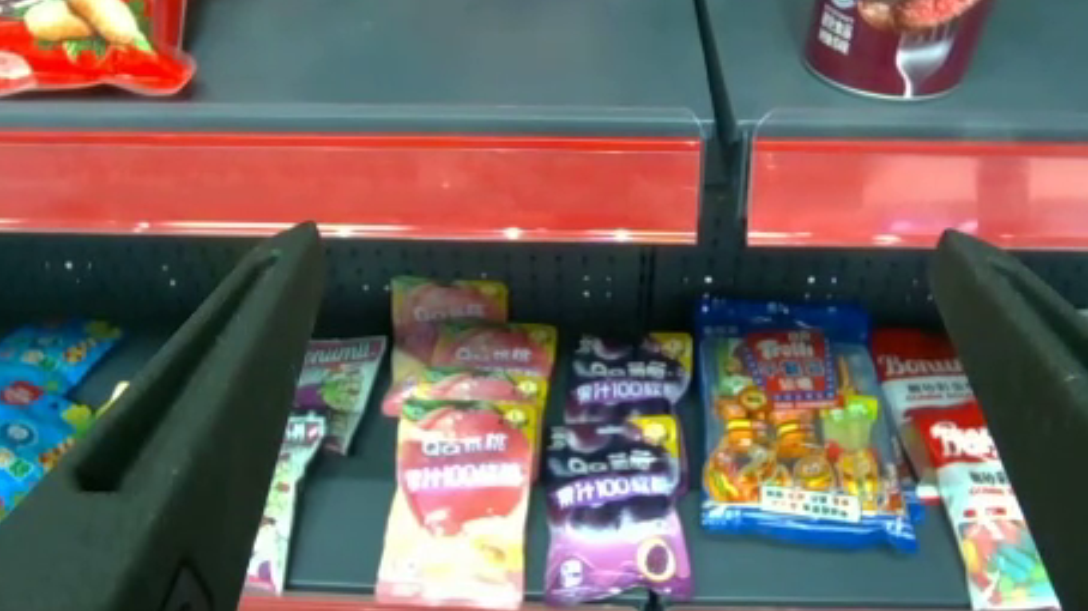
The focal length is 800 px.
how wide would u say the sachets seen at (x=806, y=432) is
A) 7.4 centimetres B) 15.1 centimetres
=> B
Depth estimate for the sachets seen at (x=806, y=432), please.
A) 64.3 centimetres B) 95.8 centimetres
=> A
